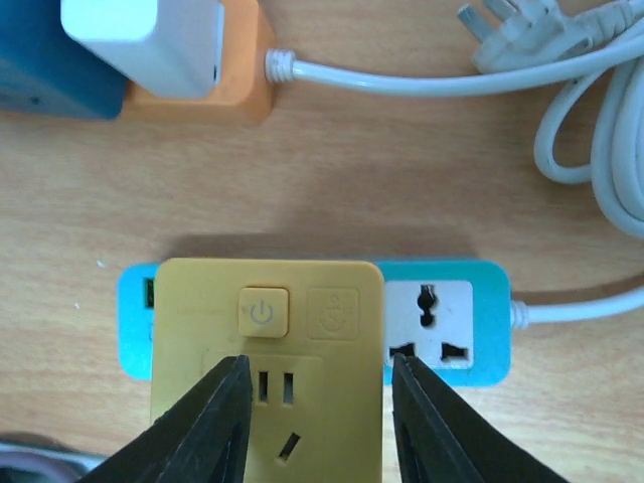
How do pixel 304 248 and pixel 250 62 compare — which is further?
pixel 304 248

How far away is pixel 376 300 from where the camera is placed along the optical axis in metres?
0.096

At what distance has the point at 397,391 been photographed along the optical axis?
0.305ft

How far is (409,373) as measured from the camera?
8.2 centimetres

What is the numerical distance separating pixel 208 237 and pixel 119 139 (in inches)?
2.68

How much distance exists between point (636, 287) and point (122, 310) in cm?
22.1

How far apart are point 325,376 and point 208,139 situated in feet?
0.452

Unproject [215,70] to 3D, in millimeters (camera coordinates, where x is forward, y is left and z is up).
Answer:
(159, 42, 68)

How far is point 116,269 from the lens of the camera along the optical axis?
0.197 metres

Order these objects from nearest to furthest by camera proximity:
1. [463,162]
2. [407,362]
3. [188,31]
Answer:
[407,362], [188,31], [463,162]

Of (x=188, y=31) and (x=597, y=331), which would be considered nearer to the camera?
(x=188, y=31)

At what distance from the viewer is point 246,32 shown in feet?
0.521

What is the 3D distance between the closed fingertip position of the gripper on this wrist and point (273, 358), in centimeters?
1.3

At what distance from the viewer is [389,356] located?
152mm

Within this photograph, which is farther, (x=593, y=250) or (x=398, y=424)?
(x=593, y=250)

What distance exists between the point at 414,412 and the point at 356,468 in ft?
0.099

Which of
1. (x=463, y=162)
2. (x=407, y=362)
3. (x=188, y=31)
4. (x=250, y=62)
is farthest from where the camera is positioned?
(x=463, y=162)

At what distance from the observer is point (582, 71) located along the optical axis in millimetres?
146

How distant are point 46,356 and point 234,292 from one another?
0.164 m

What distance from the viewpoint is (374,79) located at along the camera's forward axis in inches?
6.60

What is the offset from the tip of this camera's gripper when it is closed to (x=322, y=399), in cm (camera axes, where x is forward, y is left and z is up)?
(0.0, 0.0, -0.5)

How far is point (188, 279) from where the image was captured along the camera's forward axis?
3.97 inches

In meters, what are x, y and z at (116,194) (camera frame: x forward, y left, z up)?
(0.197, 0.102, 0.022)

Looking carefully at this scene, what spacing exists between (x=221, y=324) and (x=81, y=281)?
0.457ft

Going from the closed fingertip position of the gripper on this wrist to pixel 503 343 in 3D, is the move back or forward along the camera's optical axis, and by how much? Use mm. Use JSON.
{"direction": "forward", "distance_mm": 54}

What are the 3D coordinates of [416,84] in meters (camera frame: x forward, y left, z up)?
(0.163, -0.040, 0.064)

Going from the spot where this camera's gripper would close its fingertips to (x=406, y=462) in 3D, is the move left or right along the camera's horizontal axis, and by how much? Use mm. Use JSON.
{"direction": "right", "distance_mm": 18}
